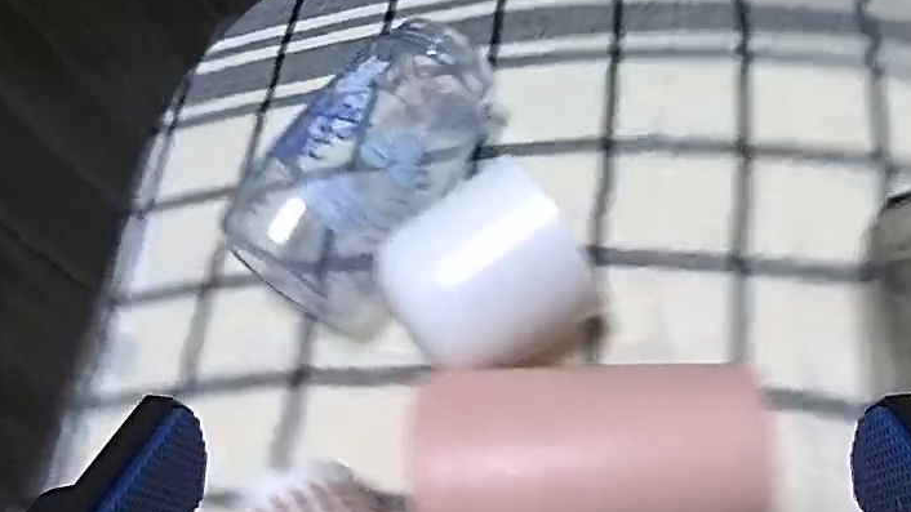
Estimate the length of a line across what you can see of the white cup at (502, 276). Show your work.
Actual size ~ 6.5 cm
Edge pixels: (414, 343), (571, 225)
Apparent size = sqrt((571 - 414)**2 + (343 - 225)**2) = 196 px
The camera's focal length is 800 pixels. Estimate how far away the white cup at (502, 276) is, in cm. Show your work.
Distance from the camera = focal length * actual size / apparent size = 800 * 6.5 / 196 = 26.5 cm
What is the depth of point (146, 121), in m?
0.940
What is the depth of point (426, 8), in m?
0.418
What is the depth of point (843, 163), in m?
0.314
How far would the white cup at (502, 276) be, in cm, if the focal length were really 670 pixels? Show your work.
Distance from the camera = focal length * actual size / apparent size = 670 * 6.5 / 196 = 22.2 cm
